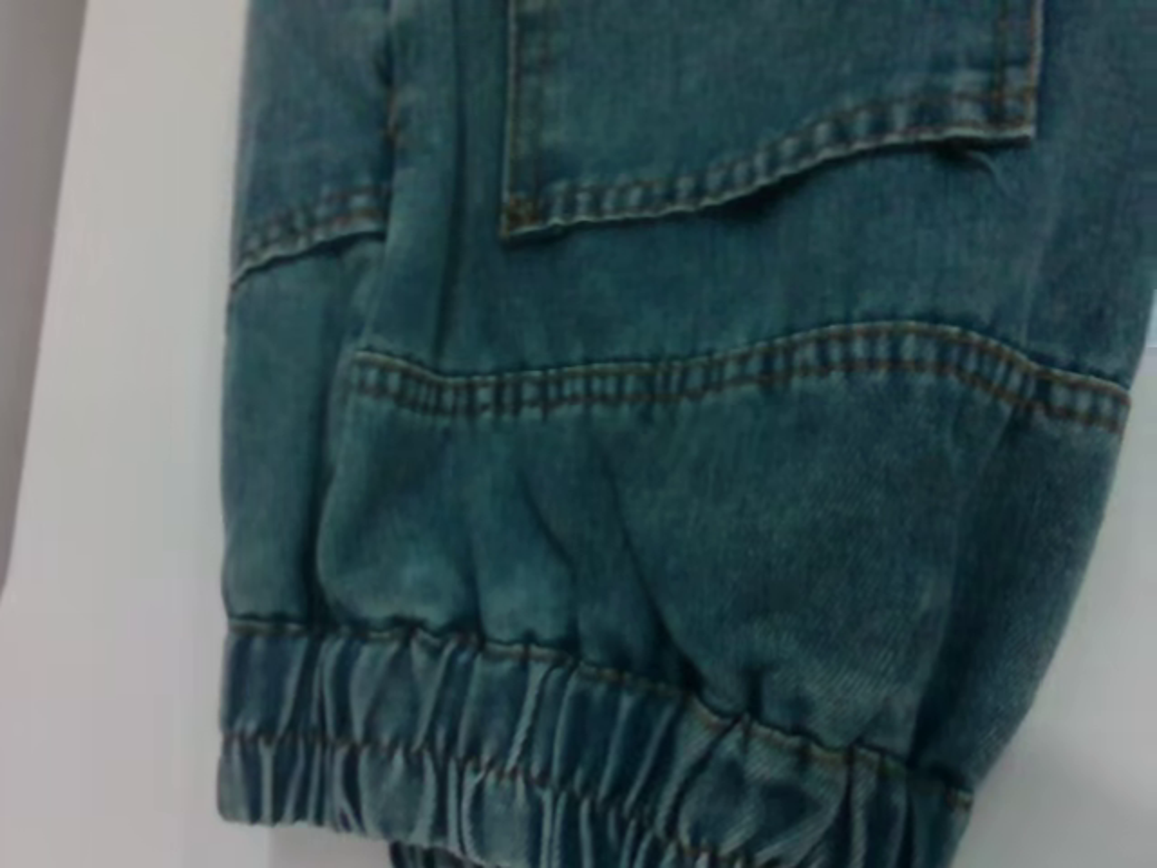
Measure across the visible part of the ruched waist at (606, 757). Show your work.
Physical span ≈ 13.0 cm
Edges: (225, 739), (913, 772)
Span in the image = sqrt((913 - 225)^2 + (772 - 739)^2) = 689 px
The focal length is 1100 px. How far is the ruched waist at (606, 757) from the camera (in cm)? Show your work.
Distance from the camera = focal length * physical span / span in the image = 1100 * 13.0 / 689 = 20.8 cm
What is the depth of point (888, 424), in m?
0.18
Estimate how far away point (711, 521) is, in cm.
19.6
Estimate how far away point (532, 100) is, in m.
0.24
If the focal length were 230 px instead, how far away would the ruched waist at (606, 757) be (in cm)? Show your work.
Distance from the camera = focal length * physical span / span in the image = 230 * 13.0 / 689 = 4.3 cm
